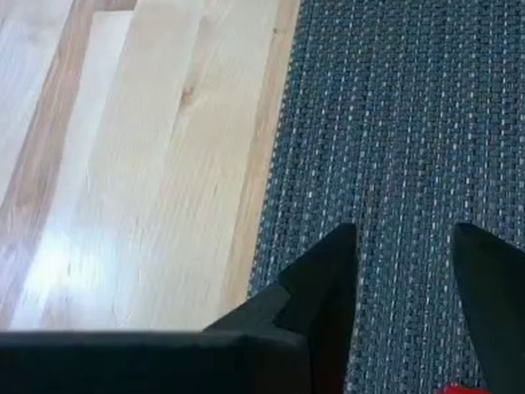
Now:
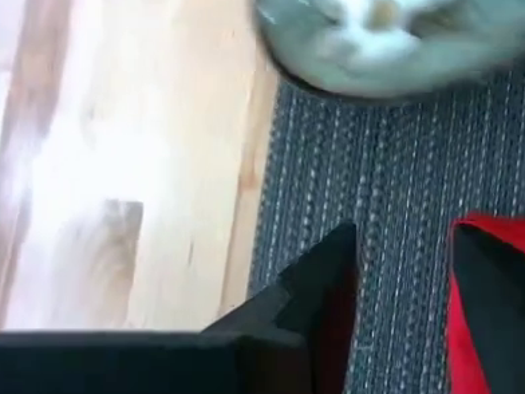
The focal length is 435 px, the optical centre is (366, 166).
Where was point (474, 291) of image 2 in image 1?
on the gripper
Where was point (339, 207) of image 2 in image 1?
hidden
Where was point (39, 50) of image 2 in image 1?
[25, 201]
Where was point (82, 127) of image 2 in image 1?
[58, 282]
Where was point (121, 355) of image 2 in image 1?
on the gripper
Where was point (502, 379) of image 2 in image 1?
on the gripper
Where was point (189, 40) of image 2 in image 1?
[172, 194]
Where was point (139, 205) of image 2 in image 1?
hidden
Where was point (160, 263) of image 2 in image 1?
out of view
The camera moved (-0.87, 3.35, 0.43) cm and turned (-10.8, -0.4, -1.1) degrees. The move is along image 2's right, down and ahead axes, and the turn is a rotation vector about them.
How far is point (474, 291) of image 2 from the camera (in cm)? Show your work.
Same point in image 1: it moves with the camera, so can't triangulate
Depth ≈ 9.0 cm
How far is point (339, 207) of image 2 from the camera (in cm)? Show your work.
Same point in image 1: hidden, so can't triangulate
Depth ≈ 19.4 cm
